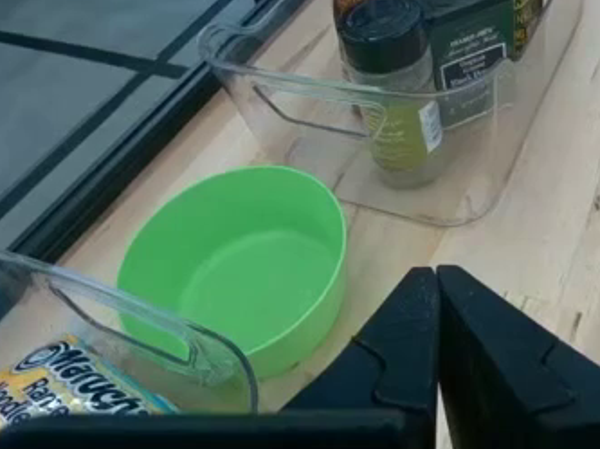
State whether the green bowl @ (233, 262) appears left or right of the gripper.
left

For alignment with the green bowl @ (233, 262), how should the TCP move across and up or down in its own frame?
left by 101 mm; down by 103 mm

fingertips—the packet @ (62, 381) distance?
approximately 170 mm

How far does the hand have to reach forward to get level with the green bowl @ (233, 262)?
approximately 210 mm

